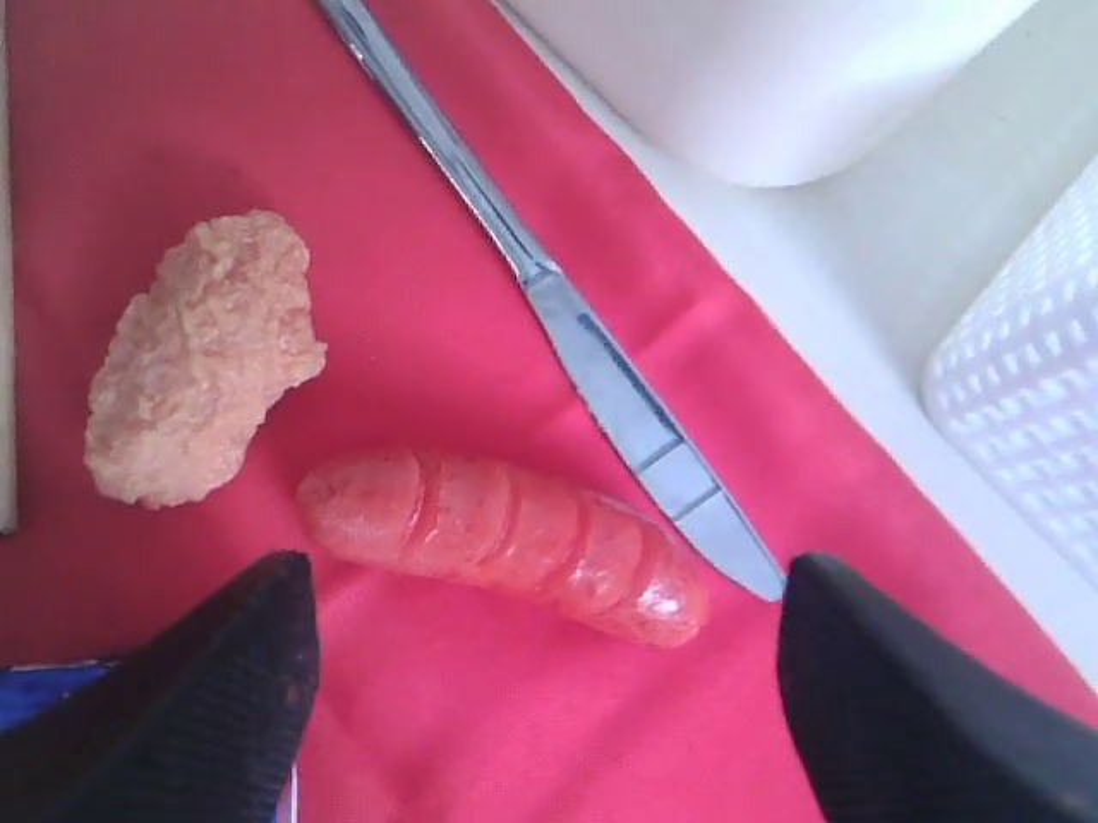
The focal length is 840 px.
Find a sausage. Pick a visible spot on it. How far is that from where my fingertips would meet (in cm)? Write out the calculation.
Where the fingertips would meet: pixel (556, 615), depth ≈ 12.0 cm
Sausage: pixel (500, 537), depth ≈ 17.8 cm
Forward = object depth - fingertip depth = 17.8 - 12.0 = 5.8 cm
Right of the fingertips ≈ -1.1 cm
Down from the fingertips ≈ 0.0 cm
Total distance = sqrt(forward^2 + right^2 + down^2) = sqrt(5.8^2 + (-1.1)^2 + 0.0^2) = 5.9 cm
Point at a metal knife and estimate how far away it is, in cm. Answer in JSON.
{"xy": [584, 367], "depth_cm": 21.4}
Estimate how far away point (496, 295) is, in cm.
21.8
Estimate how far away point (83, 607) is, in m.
0.18
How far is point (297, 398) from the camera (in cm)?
20.3
